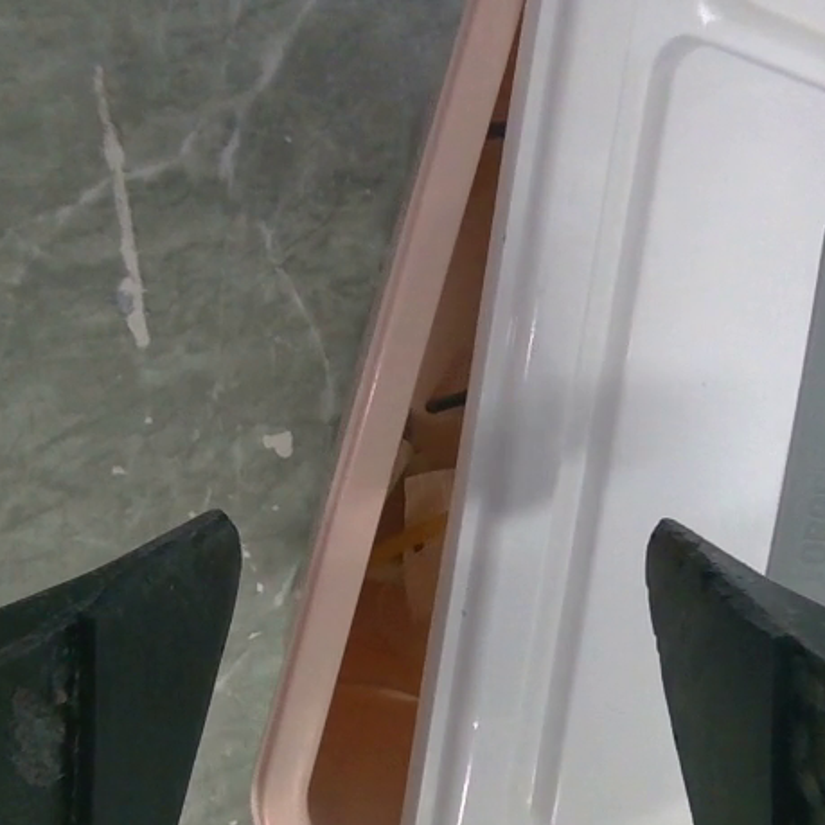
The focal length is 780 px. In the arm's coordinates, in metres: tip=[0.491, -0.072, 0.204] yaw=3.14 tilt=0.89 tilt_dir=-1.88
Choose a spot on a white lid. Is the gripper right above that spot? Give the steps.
White lid: pixel (714, 112)
Going straight down, the gripper lands at: (383, 496)
Offset right in the image ≈ 0.084 m
Offset up in the image ≈ 0.099 m
Image right, in the arm's axes = (cos(yaw), sin(yaw)) = (cos(3.14), sin(3.14)) = (-1.000, 0.002)
Image up, in the arm's axes = (-sin(yaw), cos(yaw)) = (-0.002, -1.000)
Move = offset right × image right + offset up × image up = 0.084 × (-1.000, 0.002) + 0.099 × (-0.002, -1.000) = (-0.084, -0.099) m
Goal = tip + move = (0.491, -0.072) + (-0.084, -0.099) = (0.407, -0.171) m
Length of the move = √((-0.084)² + (-0.099)²) = 0.130 m
Lined up (within 0.02 m)? 0.130 ≥ 0.02, so no
